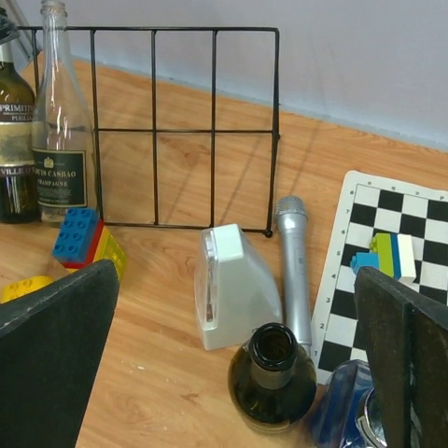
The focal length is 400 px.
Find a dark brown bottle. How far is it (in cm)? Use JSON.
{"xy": [272, 368], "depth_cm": 23.0}
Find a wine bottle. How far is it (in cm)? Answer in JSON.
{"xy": [5, 93], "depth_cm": 53.7}
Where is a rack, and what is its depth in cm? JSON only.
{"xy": [92, 30], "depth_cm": 54.5}
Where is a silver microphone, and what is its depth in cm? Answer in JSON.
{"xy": [290, 210], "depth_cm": 57.3}
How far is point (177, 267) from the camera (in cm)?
58.2
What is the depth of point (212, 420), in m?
0.476
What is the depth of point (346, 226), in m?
0.605
